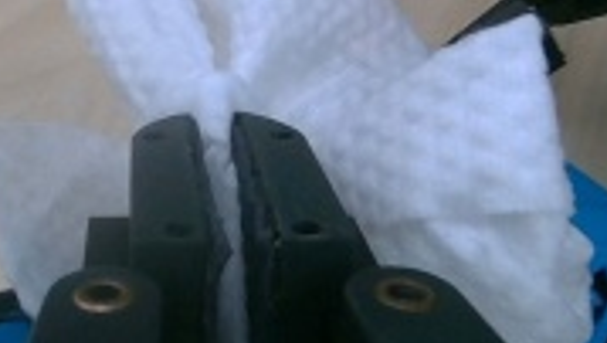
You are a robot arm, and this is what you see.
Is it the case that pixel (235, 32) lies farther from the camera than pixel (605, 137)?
no
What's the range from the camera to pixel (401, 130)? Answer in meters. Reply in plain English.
Maybe 0.101 meters.
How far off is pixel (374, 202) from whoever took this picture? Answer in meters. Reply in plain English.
Approximately 0.099 meters.
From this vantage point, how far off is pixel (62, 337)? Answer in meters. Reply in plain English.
Pixel (62, 337) sits about 0.060 meters away.
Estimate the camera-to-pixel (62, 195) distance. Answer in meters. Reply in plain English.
About 0.095 meters from the camera.
